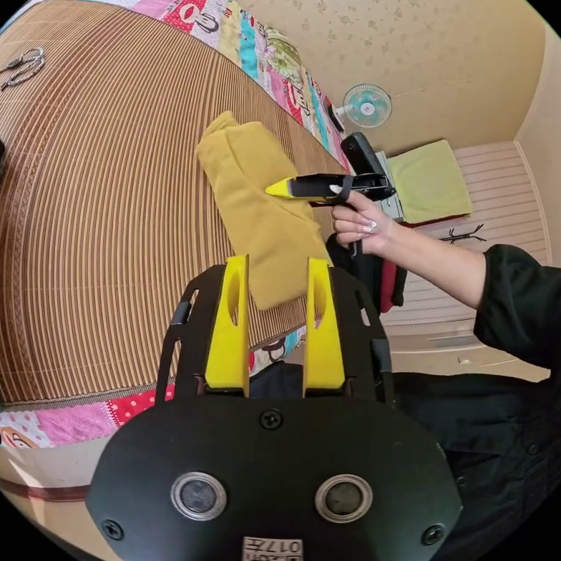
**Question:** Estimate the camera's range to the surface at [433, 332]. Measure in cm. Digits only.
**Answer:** 222.3

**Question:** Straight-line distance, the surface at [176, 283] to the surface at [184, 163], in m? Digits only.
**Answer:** 0.223

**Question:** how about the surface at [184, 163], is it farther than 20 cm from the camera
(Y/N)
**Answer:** Y

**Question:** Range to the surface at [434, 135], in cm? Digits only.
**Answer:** 164.0

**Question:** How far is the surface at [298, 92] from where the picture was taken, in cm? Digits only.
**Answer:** 80.2

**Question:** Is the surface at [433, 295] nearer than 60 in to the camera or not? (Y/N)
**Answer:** N

